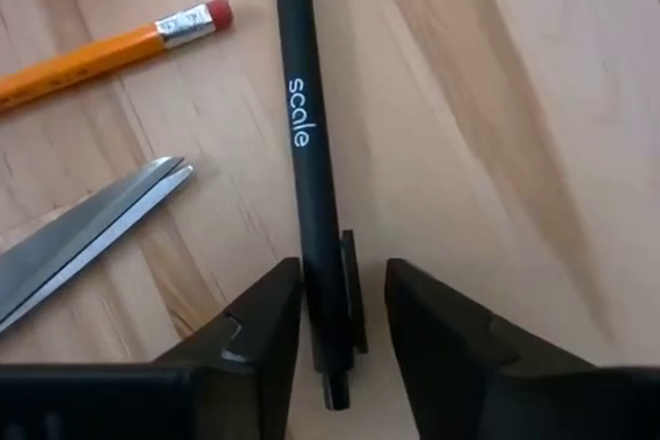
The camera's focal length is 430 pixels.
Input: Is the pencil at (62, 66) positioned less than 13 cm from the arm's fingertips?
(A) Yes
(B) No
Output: A
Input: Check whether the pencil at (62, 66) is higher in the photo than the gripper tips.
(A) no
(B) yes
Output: B
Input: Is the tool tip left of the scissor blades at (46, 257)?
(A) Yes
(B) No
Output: B
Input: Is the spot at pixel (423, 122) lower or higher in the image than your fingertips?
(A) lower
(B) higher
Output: B
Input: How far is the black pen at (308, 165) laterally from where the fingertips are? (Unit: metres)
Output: 0.011 m left.
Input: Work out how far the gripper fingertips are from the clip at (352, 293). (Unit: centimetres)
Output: 0.6 cm.
